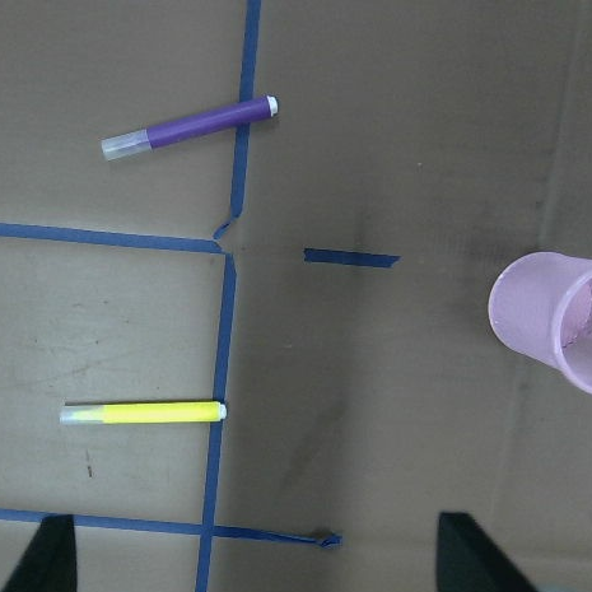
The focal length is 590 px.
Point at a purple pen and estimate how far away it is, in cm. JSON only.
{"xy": [189, 127], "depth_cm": 43.9}
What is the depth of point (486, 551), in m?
0.124
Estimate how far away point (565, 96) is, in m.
0.440
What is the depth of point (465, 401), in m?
0.479
